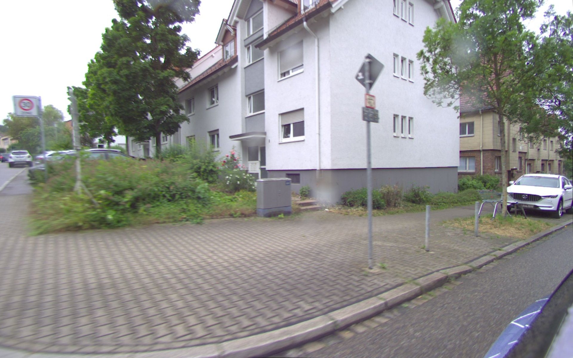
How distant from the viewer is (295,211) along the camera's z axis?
9.71m

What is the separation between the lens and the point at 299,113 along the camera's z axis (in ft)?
41.0

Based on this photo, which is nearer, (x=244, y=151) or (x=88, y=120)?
(x=244, y=151)

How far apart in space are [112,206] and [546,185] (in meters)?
15.4

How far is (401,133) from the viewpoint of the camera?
14.0 m

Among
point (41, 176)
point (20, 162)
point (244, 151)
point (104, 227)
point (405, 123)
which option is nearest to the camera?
point (104, 227)

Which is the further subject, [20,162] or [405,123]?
[20,162]

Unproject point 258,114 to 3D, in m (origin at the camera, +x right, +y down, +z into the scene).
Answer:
(-1.22, -2.99, 15.04)

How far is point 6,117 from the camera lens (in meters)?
9.42

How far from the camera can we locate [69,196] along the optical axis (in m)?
6.64

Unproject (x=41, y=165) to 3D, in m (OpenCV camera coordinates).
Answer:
(-8.18, -0.35, 10.06)

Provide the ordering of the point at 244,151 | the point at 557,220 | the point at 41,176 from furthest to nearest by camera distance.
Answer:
the point at 244,151 > the point at 557,220 > the point at 41,176

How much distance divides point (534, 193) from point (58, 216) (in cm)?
1532

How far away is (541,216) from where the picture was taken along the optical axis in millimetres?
11262

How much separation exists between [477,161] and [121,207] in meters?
24.7

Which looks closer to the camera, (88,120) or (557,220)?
(557,220)

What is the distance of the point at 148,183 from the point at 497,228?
30.8 feet

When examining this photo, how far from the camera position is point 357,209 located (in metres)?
10.6

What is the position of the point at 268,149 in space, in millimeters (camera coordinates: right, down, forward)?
(-689, -1206, 14106)

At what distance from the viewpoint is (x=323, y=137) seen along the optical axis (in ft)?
37.1

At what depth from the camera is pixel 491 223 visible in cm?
836

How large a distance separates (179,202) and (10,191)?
7.70 meters

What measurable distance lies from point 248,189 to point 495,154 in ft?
67.7
